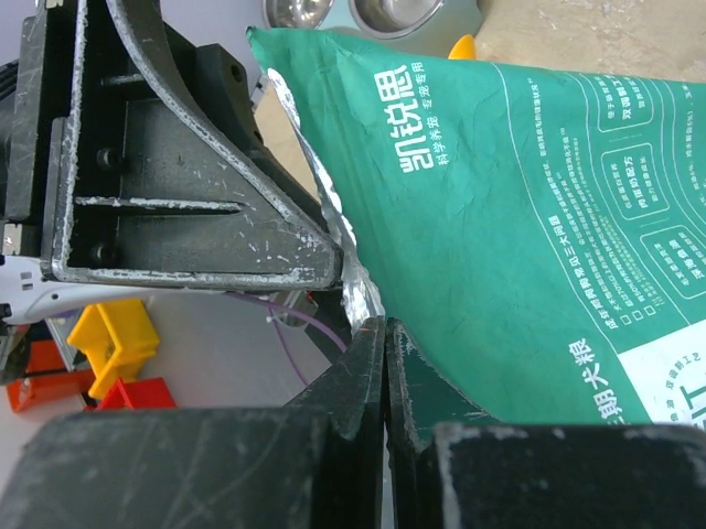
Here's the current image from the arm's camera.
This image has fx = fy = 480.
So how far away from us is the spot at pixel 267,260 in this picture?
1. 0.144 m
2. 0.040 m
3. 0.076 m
1
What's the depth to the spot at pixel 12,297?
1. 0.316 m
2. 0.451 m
2
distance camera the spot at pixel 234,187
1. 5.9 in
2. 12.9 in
1
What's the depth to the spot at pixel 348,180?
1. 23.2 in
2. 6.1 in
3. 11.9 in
2
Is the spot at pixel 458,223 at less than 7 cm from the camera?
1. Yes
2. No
2
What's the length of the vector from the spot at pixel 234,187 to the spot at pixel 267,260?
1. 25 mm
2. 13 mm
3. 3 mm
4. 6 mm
1
